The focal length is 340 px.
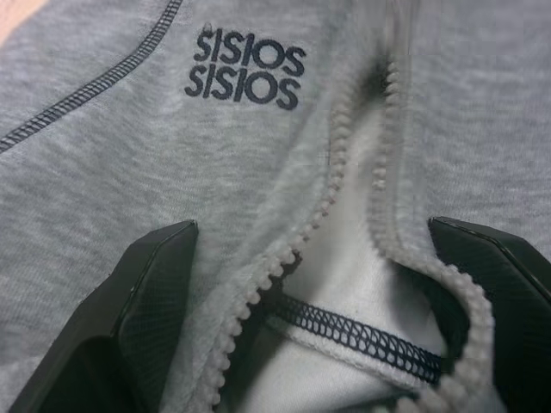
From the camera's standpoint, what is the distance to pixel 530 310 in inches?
2.40

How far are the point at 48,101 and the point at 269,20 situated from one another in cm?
7.3

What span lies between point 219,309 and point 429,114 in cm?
8.3

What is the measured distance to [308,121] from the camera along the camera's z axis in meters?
0.103

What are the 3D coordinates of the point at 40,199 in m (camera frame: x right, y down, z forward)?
(-0.062, -0.002, 0.088)

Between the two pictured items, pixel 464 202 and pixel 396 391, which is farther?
pixel 464 202

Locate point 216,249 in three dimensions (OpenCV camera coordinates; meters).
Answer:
(-0.016, 0.012, 0.093)

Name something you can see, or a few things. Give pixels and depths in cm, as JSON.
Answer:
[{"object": "jacket", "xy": [103, 172], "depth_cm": 9.8}, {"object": "small dark embroidered logo", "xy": [247, 77], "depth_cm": 11.0}]

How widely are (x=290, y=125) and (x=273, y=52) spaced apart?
1.05 inches

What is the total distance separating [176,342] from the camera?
0.254ft

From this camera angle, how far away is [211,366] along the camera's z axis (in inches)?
2.91

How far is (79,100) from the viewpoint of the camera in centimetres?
10.2

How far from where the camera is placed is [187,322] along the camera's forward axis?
0.083 m

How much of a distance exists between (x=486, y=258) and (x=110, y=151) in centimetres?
10.2

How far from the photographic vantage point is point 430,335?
7.7cm

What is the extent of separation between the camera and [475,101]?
0.106m

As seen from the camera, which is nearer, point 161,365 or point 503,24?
point 161,365

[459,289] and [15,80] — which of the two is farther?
[15,80]
